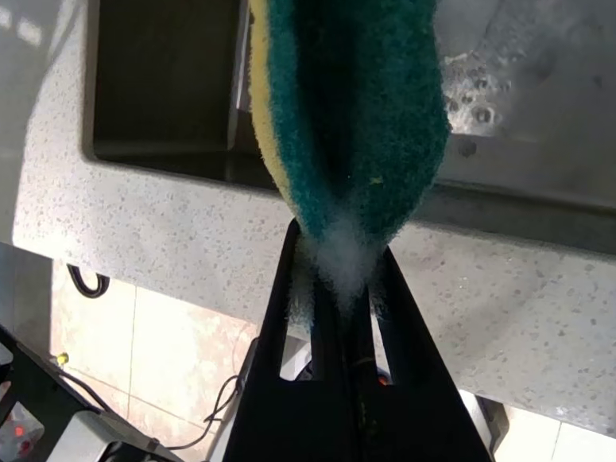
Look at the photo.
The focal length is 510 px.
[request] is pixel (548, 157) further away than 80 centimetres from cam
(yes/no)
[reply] no
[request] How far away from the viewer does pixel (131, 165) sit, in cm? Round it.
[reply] About 44 centimetres from the camera.
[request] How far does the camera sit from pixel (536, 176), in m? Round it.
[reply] Roughly 0.46 metres.
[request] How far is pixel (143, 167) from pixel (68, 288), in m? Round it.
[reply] Around 1.48 metres.
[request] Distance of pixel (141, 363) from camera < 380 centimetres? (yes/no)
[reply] yes
